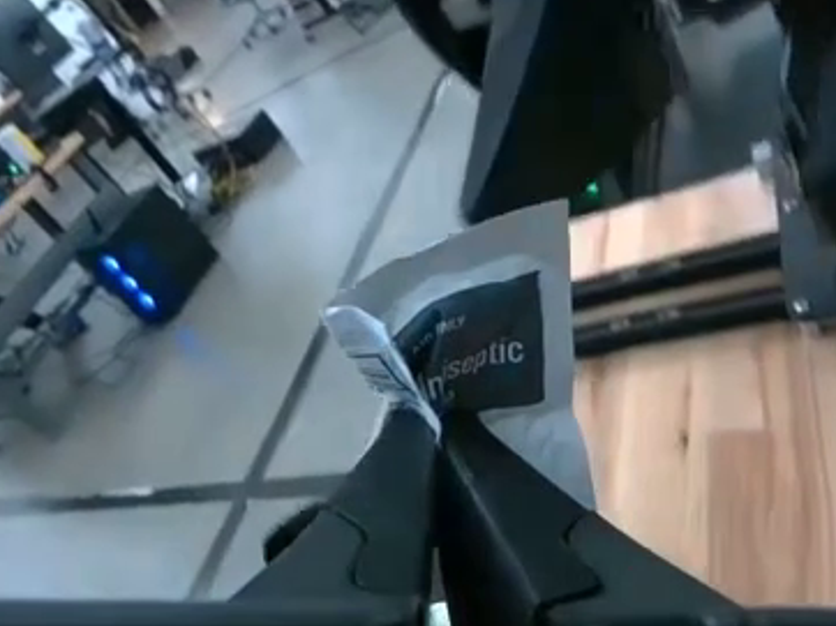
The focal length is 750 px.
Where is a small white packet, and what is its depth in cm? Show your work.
Pixel: (453, 324)
Edge pixels: (364, 374), (571, 354)
Span in the image = √((571 - 364)² + (374 - 354)²) = 208 px
True span ≈ 3.0 cm
Depth = focal length × true span / span in the image = 750 × 3.0 / 208 = 10.8 cm
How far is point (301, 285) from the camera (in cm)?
306.3
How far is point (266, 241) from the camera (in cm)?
361.2
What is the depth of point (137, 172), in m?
4.393
